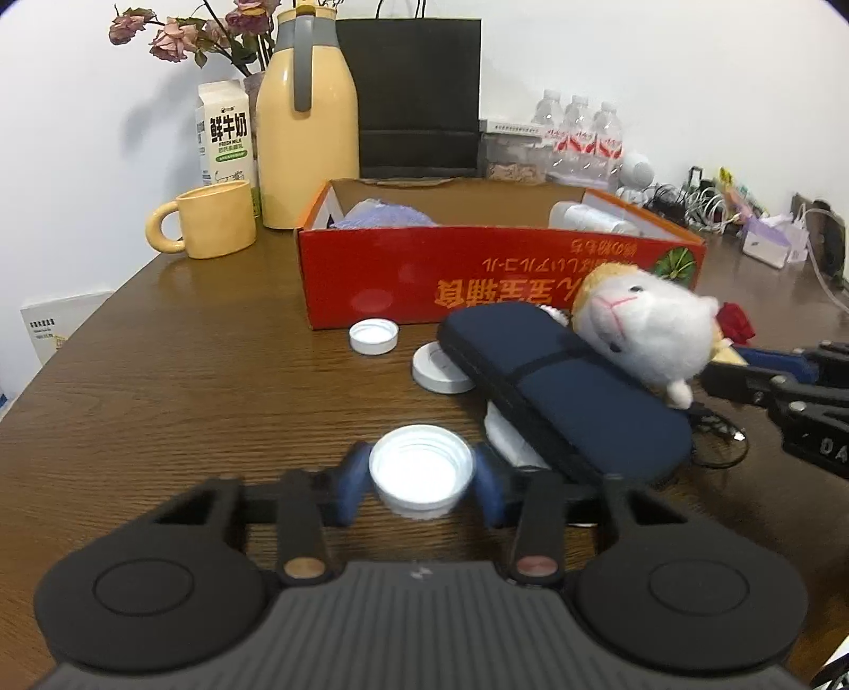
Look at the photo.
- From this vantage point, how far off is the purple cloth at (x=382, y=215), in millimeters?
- approximately 325mm
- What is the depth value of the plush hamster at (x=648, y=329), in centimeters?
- approximately 14.4cm
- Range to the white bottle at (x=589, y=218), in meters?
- approximately 0.322m
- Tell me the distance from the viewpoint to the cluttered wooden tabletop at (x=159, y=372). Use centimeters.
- approximately 22.4cm
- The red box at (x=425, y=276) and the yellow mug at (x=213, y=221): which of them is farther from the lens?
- the yellow mug
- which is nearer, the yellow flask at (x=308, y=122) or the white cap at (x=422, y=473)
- the white cap
